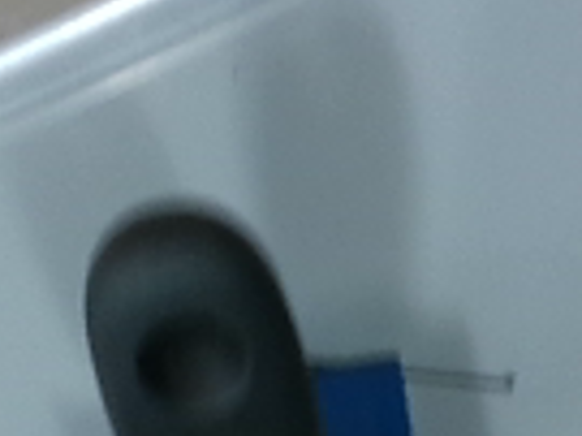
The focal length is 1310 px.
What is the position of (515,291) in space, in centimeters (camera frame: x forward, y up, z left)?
(22.8, -1.3, -3.9)

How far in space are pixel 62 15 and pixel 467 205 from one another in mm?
71

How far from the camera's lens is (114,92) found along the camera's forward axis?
0.20 meters

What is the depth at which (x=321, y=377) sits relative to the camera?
9.07 inches

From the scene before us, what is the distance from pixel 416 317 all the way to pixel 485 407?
0.03 meters

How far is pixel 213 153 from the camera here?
0.680 ft

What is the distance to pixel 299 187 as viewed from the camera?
0.695 ft

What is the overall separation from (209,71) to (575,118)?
5.8cm

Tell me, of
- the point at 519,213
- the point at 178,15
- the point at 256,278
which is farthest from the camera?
the point at 519,213

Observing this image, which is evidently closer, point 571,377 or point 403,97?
point 403,97

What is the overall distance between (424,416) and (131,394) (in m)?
0.10

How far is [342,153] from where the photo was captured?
0.21m

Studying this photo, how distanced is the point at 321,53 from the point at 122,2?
1.17 inches

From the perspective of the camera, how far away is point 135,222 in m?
0.15

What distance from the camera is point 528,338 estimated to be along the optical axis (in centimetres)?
23.4

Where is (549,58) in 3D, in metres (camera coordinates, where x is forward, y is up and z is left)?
(0.202, 0.024, -0.039)

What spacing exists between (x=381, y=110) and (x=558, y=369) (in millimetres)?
66

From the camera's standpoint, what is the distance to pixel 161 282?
0.14 metres

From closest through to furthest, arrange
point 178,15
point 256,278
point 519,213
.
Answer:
point 256,278 → point 178,15 → point 519,213

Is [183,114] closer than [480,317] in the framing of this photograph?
Yes

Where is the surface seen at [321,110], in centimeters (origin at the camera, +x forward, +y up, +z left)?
(20.4, 1.7, -0.5)

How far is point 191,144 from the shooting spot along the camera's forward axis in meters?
0.21

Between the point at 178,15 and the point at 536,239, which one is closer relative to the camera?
the point at 178,15
